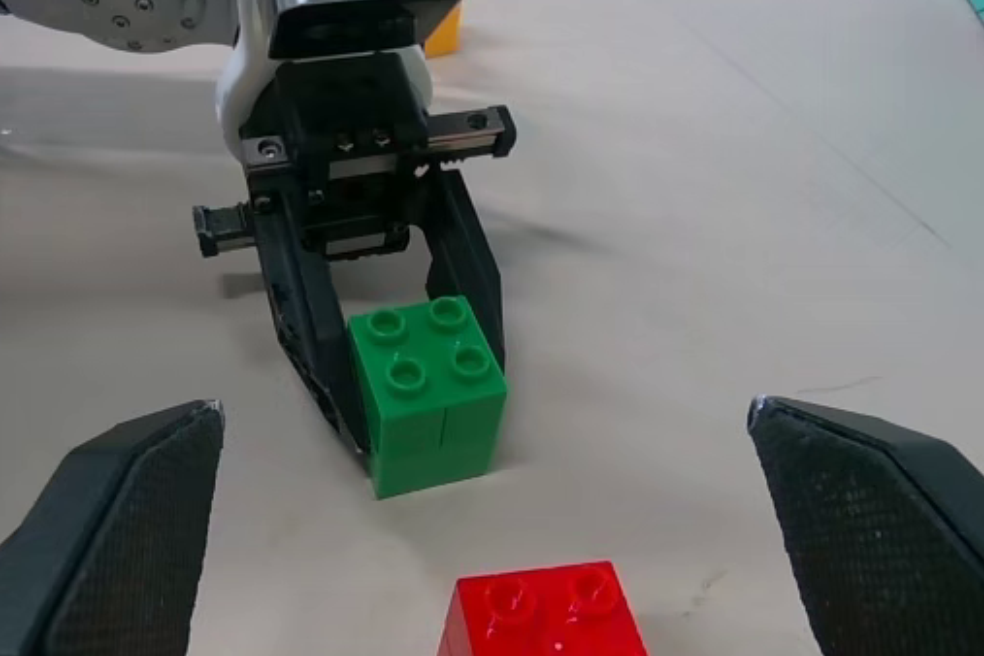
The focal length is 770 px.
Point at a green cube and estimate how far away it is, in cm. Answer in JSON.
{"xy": [427, 365], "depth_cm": 17.4}
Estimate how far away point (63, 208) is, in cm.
25.8
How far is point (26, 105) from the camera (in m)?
0.300
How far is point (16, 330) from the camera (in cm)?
21.8
